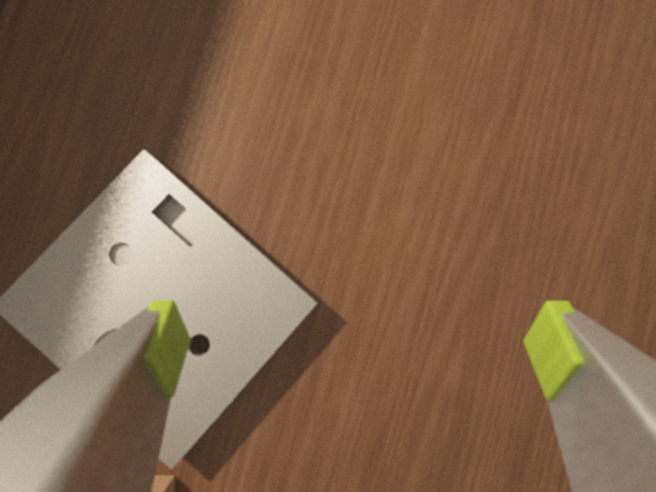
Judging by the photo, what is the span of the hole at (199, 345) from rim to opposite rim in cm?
Approximately 2 cm

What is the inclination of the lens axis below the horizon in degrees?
Approximately 85°

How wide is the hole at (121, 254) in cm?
Approximately 2 cm

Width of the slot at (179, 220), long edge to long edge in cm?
Approximately 2 cm

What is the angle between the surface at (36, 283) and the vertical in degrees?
Approximately 90°

